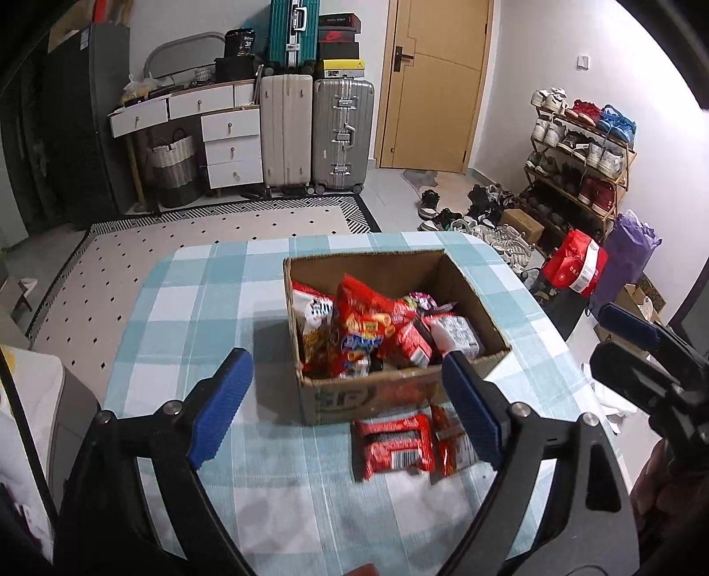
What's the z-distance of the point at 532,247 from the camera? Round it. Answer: 140 cm
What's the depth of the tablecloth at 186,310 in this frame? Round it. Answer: 35 cm
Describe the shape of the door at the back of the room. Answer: The door is a tall rectangle.
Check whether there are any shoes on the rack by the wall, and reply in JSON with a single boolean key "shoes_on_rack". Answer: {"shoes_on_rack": true}
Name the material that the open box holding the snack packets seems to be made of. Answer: Brown cardboard
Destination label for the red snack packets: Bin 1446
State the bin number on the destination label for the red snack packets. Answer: Bin 1446
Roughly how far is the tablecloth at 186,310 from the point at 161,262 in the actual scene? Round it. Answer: 16 cm
